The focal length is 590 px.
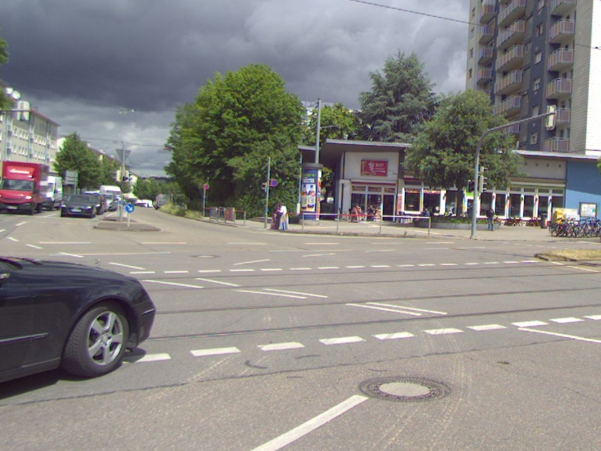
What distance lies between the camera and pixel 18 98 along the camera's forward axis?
109 ft

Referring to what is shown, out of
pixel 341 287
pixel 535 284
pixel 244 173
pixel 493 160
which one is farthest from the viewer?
pixel 244 173

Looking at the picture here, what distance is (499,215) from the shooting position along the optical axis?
47.7 metres

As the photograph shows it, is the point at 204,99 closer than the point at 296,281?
No

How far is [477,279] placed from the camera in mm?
11295

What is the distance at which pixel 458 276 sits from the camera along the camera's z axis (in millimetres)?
11750

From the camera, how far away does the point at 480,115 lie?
3881 cm

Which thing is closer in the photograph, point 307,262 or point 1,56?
point 307,262

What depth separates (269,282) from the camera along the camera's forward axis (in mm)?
10677

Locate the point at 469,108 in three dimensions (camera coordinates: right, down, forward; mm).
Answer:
(11346, -7522, 38004)

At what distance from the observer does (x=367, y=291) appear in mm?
9717

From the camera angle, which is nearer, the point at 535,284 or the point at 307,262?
the point at 535,284

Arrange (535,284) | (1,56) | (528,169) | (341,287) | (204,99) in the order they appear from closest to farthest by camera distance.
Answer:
1. (341,287)
2. (535,284)
3. (1,56)
4. (528,169)
5. (204,99)

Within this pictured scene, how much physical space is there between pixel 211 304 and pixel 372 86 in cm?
6422

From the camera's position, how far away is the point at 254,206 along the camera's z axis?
51819mm

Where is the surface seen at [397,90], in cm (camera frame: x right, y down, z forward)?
(1168, -1549, 6884)

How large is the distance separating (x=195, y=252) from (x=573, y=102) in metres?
47.6

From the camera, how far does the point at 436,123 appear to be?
3797 centimetres

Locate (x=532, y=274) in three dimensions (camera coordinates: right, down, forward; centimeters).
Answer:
(506, 104, 1230)

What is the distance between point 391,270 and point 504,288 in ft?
9.32

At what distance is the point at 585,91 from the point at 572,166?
804cm

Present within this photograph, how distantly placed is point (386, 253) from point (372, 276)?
451 centimetres

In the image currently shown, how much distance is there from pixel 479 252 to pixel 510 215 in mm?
31434
